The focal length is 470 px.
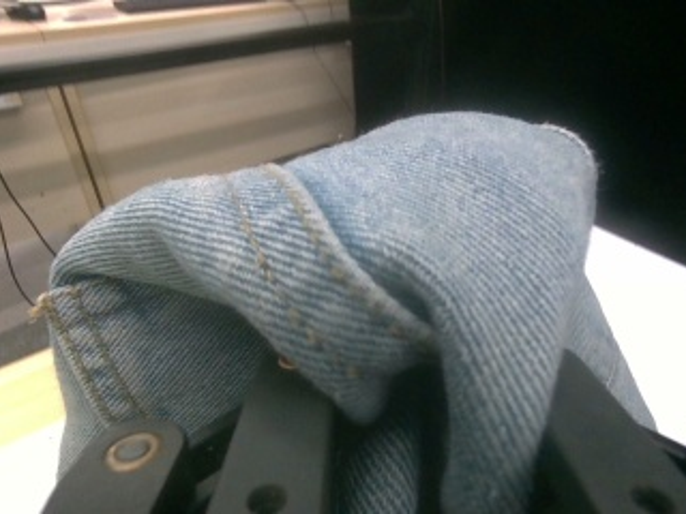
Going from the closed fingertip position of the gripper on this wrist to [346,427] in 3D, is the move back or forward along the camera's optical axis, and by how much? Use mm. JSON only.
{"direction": "back", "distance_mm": 41}

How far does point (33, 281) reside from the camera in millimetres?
1309

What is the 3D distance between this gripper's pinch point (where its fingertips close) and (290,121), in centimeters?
159.2

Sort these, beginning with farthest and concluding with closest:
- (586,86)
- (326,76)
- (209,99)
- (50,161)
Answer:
(326,76) > (209,99) > (50,161) > (586,86)

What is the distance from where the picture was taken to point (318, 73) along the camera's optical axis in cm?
160.1

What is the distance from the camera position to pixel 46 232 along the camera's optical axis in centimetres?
126.3

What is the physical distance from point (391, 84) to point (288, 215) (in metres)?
1.418

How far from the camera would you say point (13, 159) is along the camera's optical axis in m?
1.141

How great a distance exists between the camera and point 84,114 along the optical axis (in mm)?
1213

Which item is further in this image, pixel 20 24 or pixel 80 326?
pixel 20 24

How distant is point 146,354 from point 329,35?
1249 mm

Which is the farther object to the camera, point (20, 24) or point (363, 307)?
point (20, 24)

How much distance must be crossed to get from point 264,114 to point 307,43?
1.401ft

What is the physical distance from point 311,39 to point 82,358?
1210 millimetres

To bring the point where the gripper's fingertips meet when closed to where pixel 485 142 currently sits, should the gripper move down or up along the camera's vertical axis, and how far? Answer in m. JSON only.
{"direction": "up", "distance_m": 0.027}

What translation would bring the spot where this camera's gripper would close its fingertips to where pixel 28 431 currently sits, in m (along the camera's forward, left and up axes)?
(0.199, 0.222, -0.110)

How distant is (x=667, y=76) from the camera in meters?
0.858

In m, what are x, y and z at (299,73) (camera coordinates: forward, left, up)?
(1.553, 0.146, 0.612)

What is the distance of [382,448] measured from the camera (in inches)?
2.83

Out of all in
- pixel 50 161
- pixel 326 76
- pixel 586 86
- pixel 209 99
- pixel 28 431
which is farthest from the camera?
pixel 326 76

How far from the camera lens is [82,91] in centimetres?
118.7

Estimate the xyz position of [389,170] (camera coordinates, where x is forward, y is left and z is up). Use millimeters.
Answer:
(76, -8, 14)

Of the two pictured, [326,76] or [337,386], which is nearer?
[337,386]

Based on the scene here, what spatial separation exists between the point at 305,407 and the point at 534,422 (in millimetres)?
32

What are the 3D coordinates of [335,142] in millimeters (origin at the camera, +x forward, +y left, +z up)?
(1790, 28, 441)

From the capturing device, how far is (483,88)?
1.317m

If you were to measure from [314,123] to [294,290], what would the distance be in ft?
5.568
